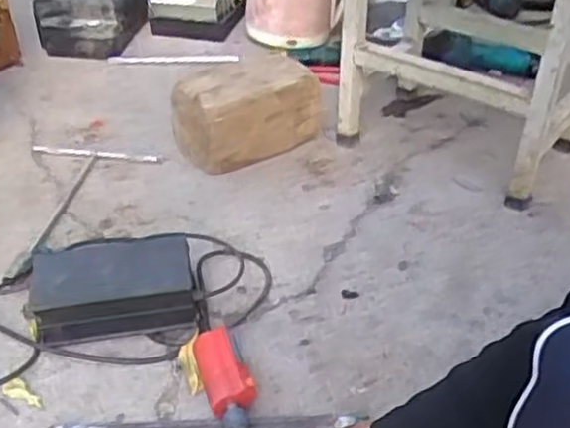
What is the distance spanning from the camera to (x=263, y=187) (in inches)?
39.14

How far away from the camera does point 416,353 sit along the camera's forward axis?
0.761 metres

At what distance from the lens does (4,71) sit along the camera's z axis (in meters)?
1.182

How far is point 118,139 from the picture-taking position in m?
1.055

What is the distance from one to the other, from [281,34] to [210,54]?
0.136 m

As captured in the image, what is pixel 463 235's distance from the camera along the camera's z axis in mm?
928

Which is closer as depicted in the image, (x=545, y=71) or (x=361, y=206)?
(x=545, y=71)

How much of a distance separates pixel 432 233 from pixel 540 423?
0.700m

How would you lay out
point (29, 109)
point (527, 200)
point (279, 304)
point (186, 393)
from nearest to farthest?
1. point (186, 393)
2. point (279, 304)
3. point (527, 200)
4. point (29, 109)

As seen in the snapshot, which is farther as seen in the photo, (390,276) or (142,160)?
(142,160)

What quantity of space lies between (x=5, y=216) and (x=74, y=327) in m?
0.269

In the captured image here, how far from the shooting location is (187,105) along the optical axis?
98.0 cm

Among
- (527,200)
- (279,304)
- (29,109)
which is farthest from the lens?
(29,109)

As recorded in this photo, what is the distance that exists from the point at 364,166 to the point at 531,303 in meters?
0.320

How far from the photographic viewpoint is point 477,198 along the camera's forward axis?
0.982 m

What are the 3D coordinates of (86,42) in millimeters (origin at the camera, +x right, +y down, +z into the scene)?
(-328, -280, 1250)

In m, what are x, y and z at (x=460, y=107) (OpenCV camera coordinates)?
(0.278, -0.164, 1.182)

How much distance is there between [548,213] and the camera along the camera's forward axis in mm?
959

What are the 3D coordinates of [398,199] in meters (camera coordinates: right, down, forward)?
(0.153, -0.017, 0.984)

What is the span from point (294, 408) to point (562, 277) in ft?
1.213

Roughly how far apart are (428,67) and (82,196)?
47.5cm

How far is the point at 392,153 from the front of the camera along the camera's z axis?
106.7 centimetres
